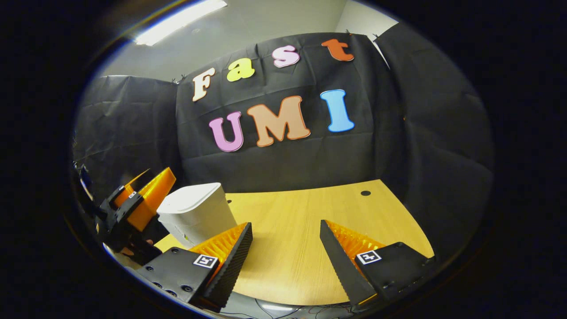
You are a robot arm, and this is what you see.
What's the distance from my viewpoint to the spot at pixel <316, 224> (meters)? Approximately 0.513 meters
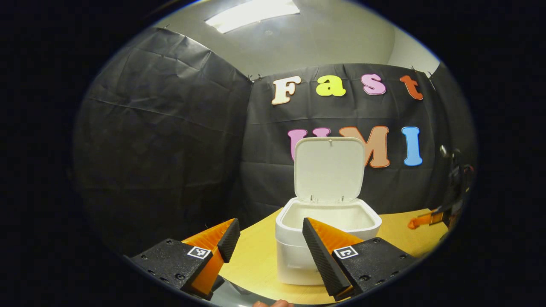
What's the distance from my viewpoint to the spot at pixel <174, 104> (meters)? Approximately 0.470 meters
